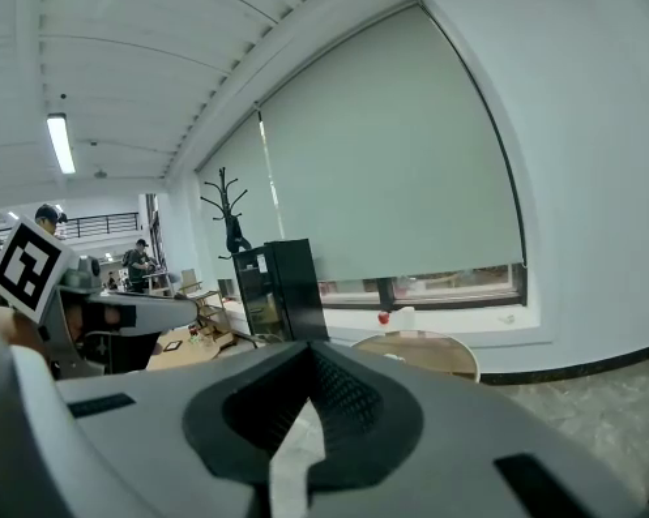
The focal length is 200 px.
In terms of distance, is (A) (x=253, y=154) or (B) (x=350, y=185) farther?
(A) (x=253, y=154)

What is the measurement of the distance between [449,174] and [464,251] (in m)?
0.455

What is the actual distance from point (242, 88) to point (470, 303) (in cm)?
268.5

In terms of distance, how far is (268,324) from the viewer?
46.90 inches

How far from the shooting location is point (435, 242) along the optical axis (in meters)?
1.115

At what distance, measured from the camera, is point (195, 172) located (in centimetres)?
270.1

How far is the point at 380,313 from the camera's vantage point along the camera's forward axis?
1.291m

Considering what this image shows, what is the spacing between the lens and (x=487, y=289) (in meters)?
1.162

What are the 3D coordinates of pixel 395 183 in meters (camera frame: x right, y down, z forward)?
(0.454, -0.479, 1.179)

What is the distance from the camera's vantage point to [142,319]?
0.125 meters

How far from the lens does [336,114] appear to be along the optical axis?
128.8 centimetres

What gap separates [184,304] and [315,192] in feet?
4.873

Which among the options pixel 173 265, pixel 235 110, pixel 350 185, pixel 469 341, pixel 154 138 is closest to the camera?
pixel 469 341

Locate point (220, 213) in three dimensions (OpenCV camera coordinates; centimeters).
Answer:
(-141.2, -61.2, 243.6)

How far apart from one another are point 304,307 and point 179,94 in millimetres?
2604

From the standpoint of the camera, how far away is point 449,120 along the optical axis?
909mm

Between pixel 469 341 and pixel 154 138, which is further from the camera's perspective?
pixel 154 138

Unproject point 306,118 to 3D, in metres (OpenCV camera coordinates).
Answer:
(-0.145, -1.184, 1.435)

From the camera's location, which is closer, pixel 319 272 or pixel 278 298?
pixel 278 298

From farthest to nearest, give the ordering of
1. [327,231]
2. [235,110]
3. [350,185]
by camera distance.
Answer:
[235,110] → [327,231] → [350,185]

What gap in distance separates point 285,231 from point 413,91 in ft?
4.864

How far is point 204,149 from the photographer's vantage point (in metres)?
2.289

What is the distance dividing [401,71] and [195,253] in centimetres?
330.2
